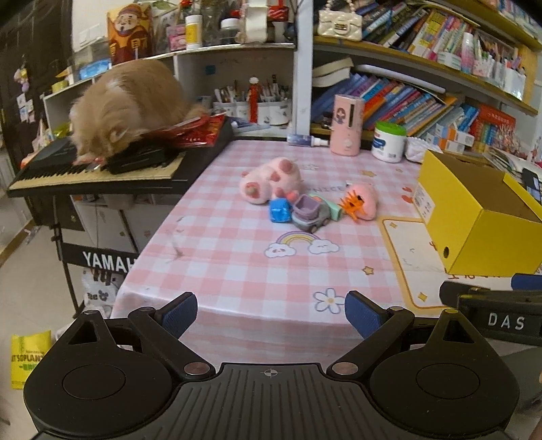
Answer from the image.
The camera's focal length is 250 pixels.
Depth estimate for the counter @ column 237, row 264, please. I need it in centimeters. 33 centimeters.
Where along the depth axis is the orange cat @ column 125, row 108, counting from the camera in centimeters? It's roughly 45 centimeters from the lens.
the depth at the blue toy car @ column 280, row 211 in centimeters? Maybe 40 centimeters.
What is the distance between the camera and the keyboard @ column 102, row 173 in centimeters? It's roughly 56 centimeters from the lens.
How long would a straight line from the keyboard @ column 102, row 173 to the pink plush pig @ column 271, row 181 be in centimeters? Roughly 49 centimeters in a straight line.
